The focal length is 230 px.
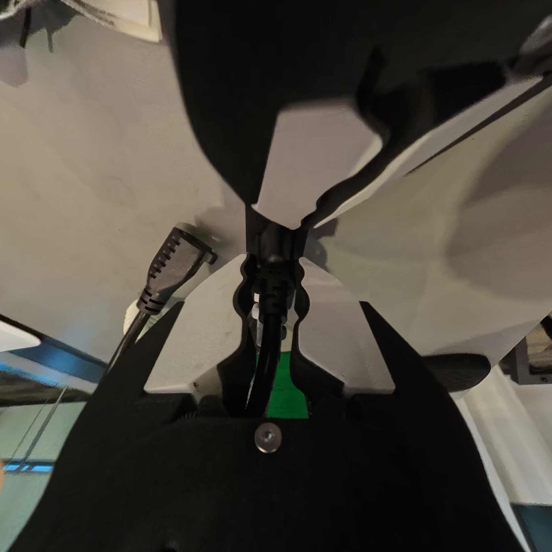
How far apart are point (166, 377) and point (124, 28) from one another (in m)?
0.137

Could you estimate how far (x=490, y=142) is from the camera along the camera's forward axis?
0.404 feet

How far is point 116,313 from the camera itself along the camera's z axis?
0.856ft

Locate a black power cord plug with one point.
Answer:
[272,287]

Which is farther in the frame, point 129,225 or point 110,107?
point 129,225

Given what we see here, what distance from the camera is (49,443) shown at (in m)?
2.909

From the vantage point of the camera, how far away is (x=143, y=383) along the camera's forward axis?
0.065 meters

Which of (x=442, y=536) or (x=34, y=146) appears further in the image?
(x=34, y=146)

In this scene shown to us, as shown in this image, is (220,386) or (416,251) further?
(416,251)

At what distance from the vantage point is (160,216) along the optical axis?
0.163 m

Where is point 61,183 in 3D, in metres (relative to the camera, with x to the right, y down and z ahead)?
(-0.134, -0.058, 0.145)

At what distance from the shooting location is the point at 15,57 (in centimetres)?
10.2

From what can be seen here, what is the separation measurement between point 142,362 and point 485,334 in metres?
0.360

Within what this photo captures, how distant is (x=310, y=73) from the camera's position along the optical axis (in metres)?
0.031

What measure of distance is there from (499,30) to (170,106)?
0.424 feet

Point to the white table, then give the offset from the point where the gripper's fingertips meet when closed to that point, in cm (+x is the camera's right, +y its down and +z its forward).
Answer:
(89, 179), offset (-11.5, -5.1, -0.1)

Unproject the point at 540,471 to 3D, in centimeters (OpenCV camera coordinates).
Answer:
(183.9, 135.9, 161.3)

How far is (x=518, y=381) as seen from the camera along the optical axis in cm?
109.7

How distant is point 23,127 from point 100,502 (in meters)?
0.177
